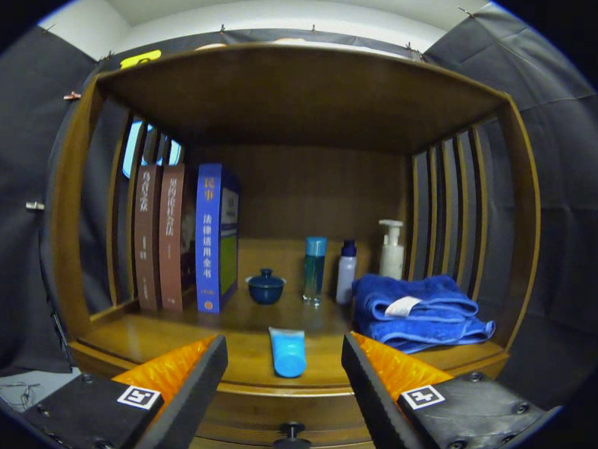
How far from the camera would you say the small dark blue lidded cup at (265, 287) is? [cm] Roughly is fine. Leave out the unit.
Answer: 40
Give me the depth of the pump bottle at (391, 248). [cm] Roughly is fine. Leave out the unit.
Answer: 44
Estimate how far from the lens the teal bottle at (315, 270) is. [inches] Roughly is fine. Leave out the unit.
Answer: 17
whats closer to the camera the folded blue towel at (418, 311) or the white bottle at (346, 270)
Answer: folded blue towel
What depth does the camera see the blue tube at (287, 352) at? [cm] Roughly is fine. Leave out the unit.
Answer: 20
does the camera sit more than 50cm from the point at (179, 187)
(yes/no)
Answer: no
